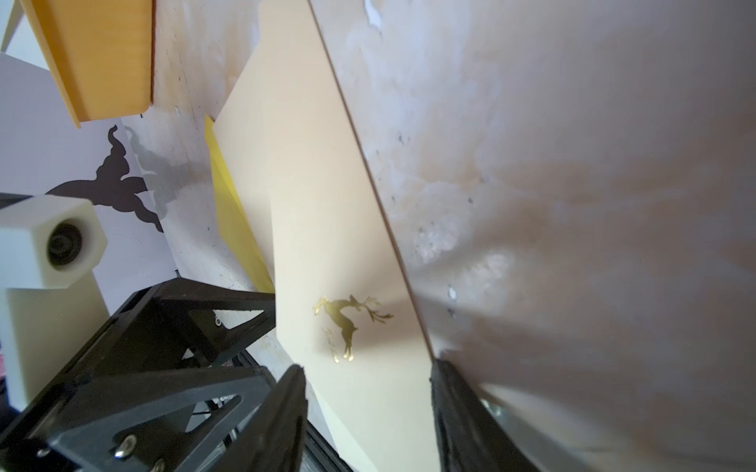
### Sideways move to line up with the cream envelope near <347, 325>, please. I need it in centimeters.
left: 1.1 centimetres

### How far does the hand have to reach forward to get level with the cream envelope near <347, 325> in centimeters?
3.4 centimetres

